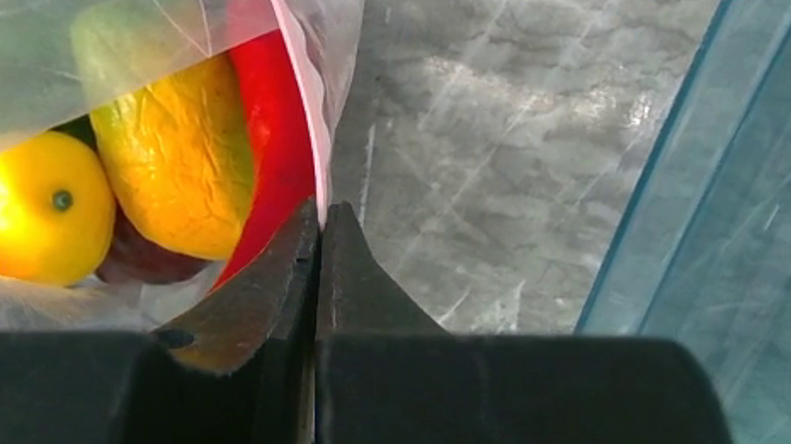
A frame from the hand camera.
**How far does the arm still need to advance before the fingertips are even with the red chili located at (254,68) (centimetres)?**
In the pointing direction, the distance still to close between the jaws and the red chili located at (254,68) is 8.0 centimetres.

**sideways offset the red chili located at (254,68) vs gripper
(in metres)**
The off-center distance of the red chili located at (254,68) from the gripper centerline is 0.027 metres to the left.

